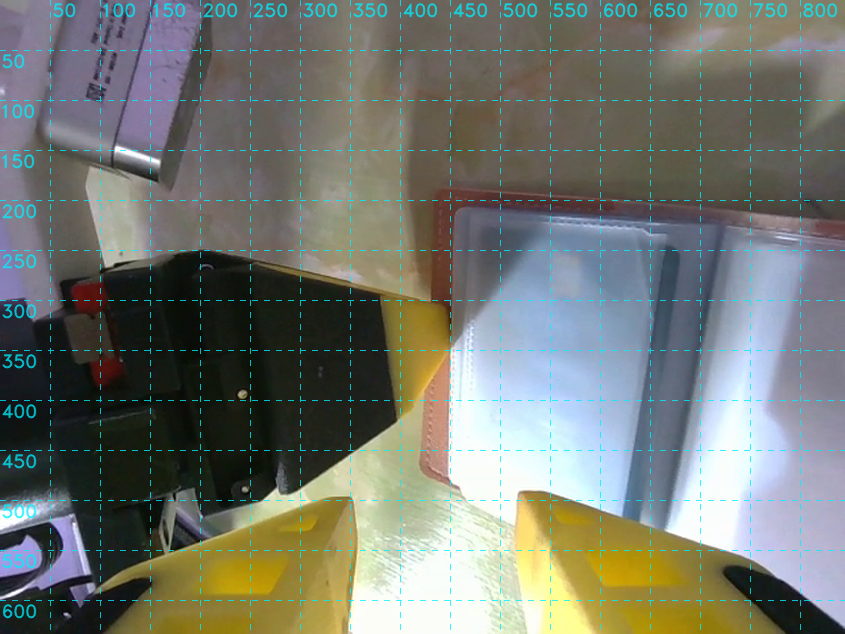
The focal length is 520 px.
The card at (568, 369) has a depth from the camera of 5.5 inches.
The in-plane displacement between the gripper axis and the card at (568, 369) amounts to 1.4 inches to the right and 0.1 inches up.
